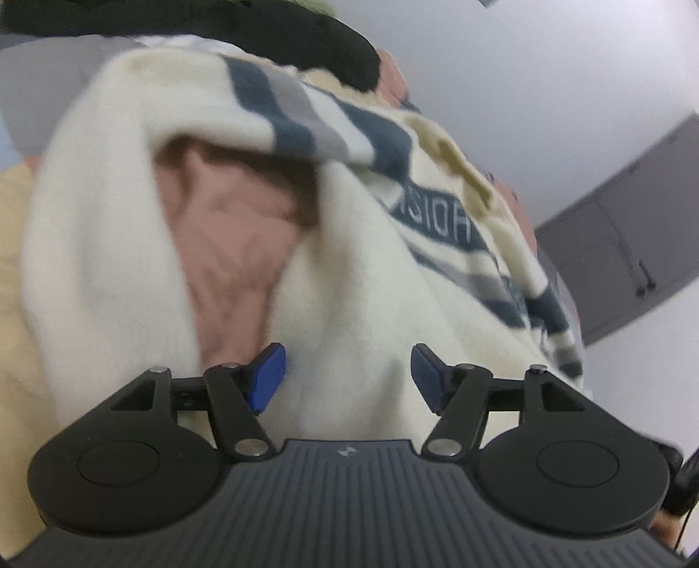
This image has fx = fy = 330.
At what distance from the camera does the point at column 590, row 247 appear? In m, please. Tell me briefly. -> About 1.42 m from the camera.
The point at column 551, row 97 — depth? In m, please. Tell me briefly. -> The camera is 1.30 m from the point at column 551, row 97.
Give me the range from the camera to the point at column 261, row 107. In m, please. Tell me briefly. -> Somewhere near 0.23 m.
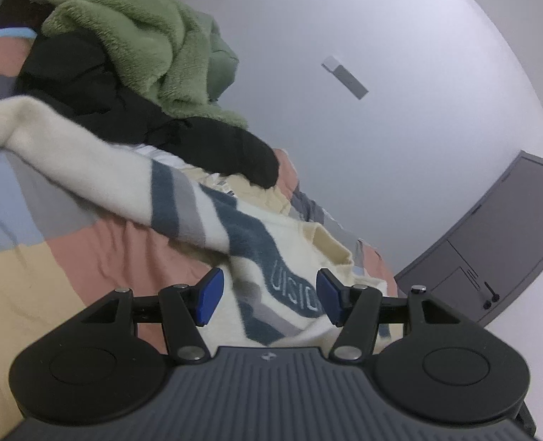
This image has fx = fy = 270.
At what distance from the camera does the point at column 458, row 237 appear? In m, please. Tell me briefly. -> About 1.63 m from the camera.
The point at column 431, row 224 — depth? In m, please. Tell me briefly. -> The camera is 1.78 m from the point at column 431, row 224.
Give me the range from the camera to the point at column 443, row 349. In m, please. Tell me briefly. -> Somewhere near 0.05 m.
